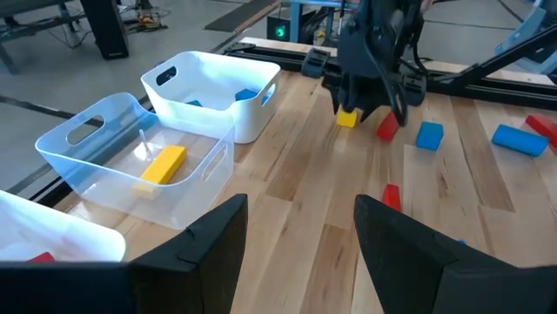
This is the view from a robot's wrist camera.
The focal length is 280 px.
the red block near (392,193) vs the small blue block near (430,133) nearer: The red block
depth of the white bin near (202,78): 538 mm
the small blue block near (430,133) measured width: 32 mm
